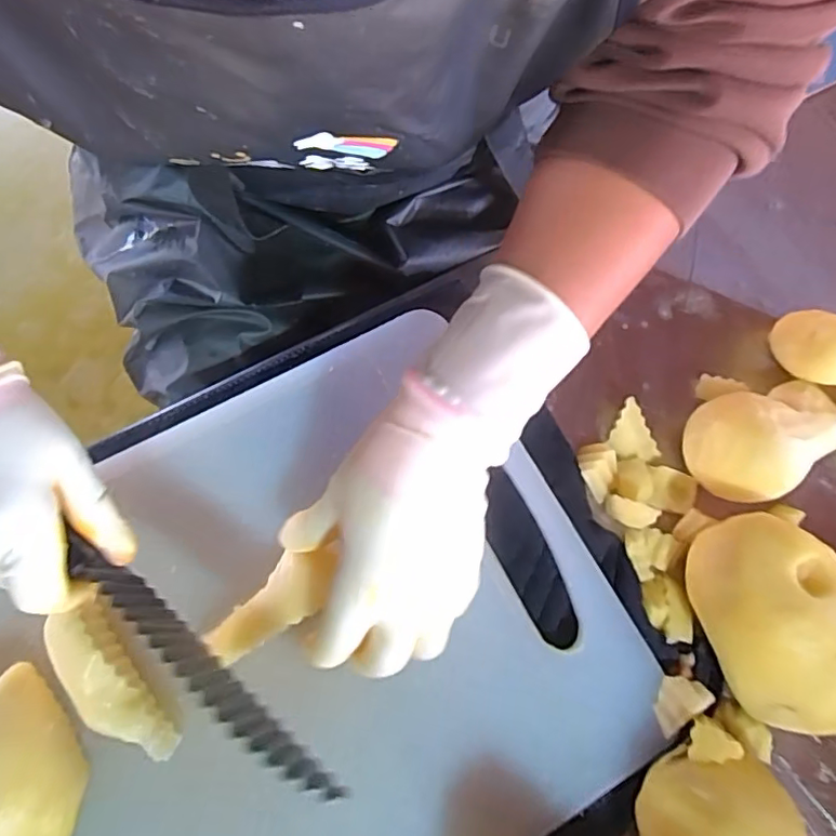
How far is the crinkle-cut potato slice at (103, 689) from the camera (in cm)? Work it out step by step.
Edge pixels: (69, 606), (157, 761)
True span: about 8.7 cm
Apparent span = sqrt((157 - 69)^2 + (761 - 606)^2) = 178 px
Focal length: about 600 px
Distance = focal length * true span / apparent span = 600 * 8.7 / 178 = 29.3 cm
